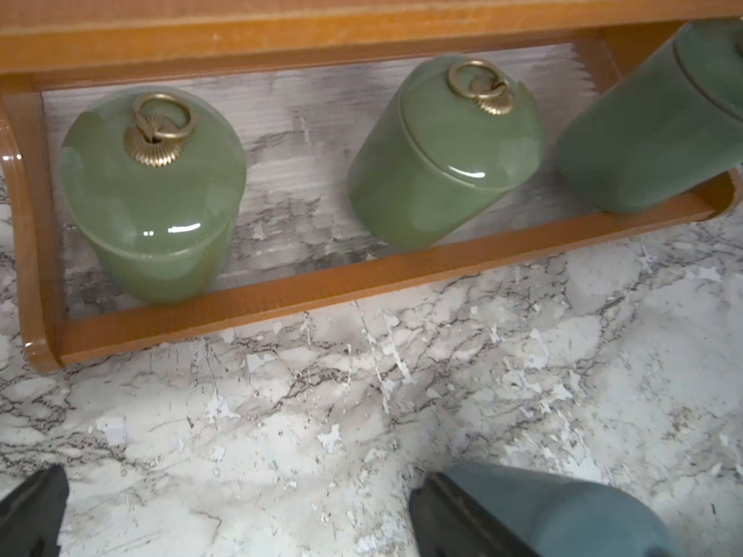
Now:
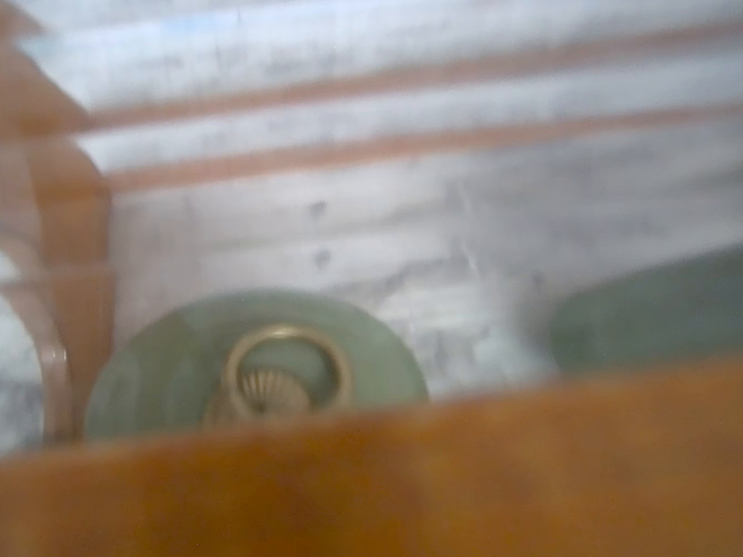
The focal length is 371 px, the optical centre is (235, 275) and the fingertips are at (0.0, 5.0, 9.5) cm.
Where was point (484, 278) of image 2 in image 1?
[314, 147]
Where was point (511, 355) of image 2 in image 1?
[335, 218]
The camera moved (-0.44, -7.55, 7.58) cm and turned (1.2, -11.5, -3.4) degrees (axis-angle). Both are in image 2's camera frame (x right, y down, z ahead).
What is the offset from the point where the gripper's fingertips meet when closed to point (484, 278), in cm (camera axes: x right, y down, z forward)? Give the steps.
Match in image 1: (314, 147)
Lens distortion: small, but non-square pixels can throw off triangulation
Depth by eye: about 17.7 cm
Right of the camera = (x - centre x) * depth / focal length = (484 - 235) * 17.7 / 371 = 11.9 cm
Down from the camera = (y - centre y) * depth / focal length = (278 - 275) * 17.7 / 371 = 0.1 cm
From the fingertips = (right, down, depth) - fingertips = (11.9, 0.1, 17.7) - (0.0, 5.0, 9.5) = (11.9, -4.9, 8.2) cm
Between the fingers? no
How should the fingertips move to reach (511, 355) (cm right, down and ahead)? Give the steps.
Match in image 1: (335, 218)
Lens distortion: small, but non-square pixels can throw off triangulation
Depth by eye: about 16.6 cm
Right of the camera: about 12.3 cm
Down from the camera: about 3.3 cm
From the fingertips = (right, down, depth) - fingertips = (12.3, 3.3, 16.6) - (0.0, 5.0, 9.5) = (12.3, -1.7, 7.1) cm
Between the fingers? no
